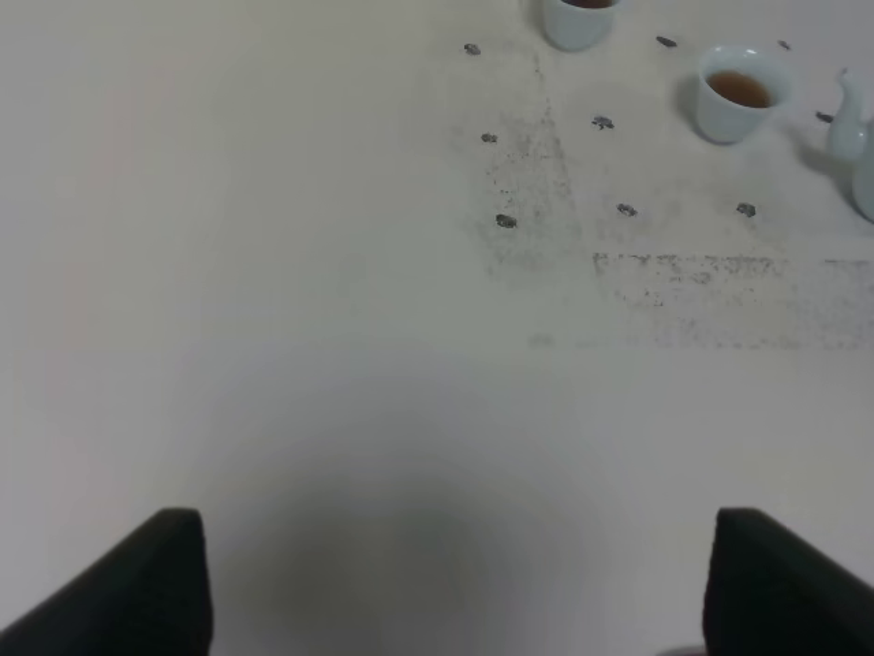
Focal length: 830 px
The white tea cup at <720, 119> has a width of 0.05m.
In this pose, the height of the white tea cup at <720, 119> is 0.03m.
